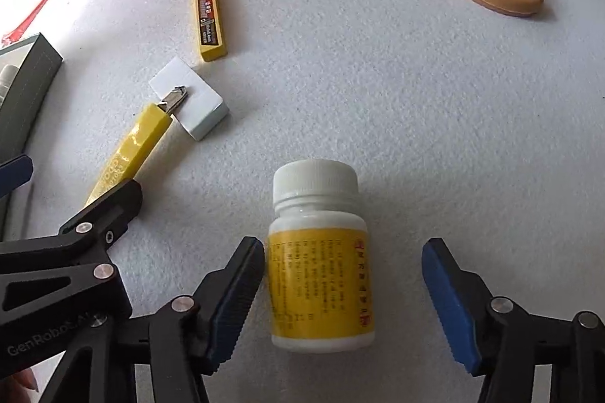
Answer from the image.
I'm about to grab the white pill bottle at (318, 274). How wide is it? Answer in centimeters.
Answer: approximately 3.3 cm
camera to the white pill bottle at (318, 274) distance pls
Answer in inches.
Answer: approximately 3.6 in
